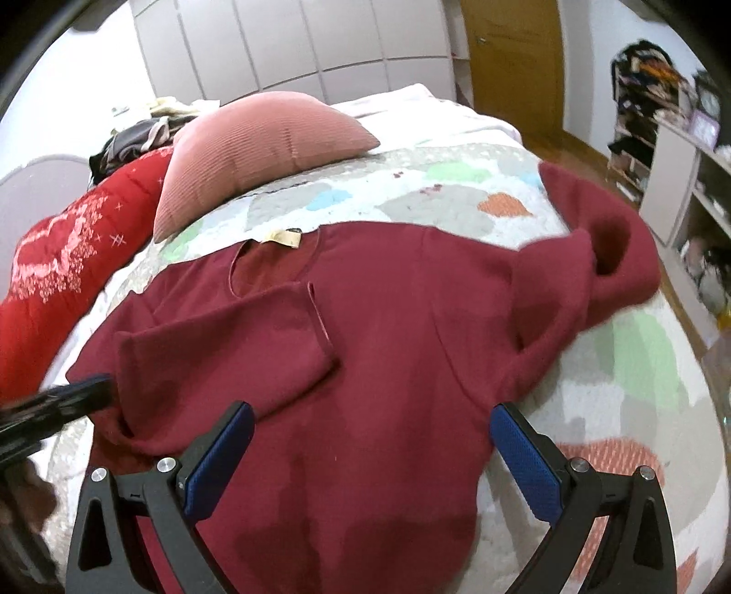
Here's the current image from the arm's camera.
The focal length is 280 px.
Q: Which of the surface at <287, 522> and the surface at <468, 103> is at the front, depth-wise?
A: the surface at <287, 522>
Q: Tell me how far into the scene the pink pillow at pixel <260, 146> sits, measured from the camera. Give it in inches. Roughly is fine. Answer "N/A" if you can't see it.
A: 14 inches
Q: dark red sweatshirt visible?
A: yes
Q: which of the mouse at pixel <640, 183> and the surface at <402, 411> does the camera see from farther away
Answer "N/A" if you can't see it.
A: N/A
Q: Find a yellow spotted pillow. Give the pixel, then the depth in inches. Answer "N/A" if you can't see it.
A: N/A
